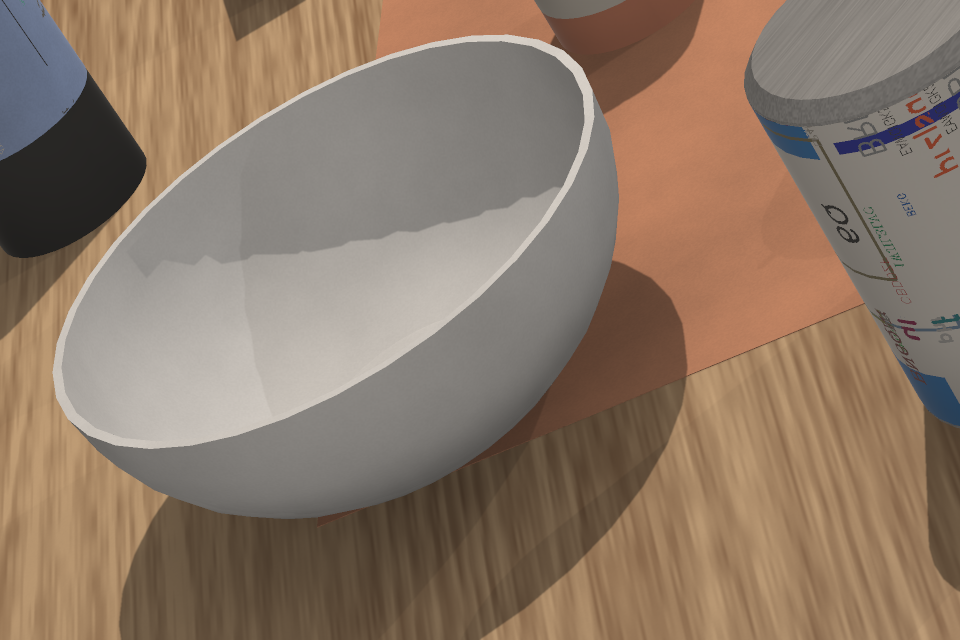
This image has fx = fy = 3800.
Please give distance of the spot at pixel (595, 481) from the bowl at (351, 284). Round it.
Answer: About 0.15m
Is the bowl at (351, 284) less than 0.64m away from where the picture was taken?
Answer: No
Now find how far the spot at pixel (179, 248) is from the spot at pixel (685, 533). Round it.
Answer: About 0.22m
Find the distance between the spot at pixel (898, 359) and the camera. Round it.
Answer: About 0.97m
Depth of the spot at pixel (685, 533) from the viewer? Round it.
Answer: About 0.99m
